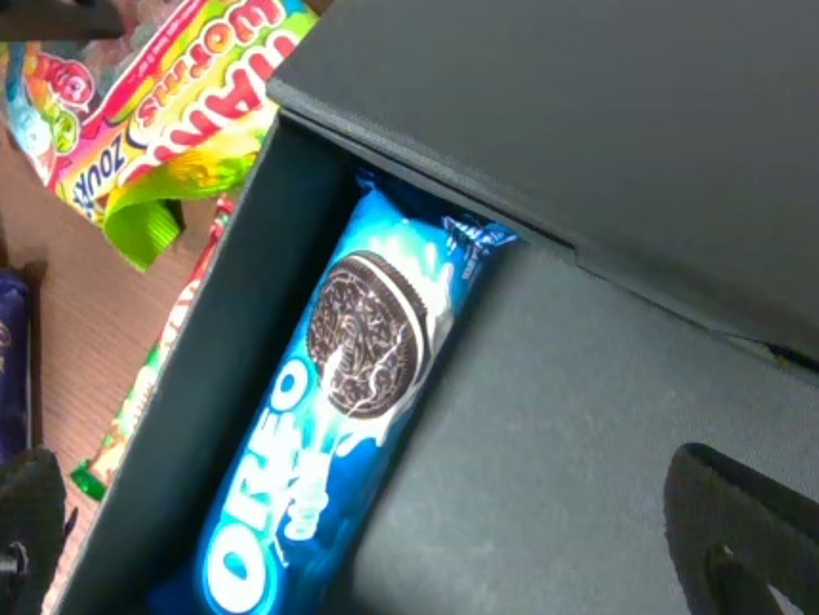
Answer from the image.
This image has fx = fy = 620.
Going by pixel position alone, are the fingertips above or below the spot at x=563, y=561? above
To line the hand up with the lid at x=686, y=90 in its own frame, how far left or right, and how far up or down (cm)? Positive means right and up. 7.3, 5.0
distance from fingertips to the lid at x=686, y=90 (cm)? 11.3
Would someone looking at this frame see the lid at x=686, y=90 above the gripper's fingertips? yes
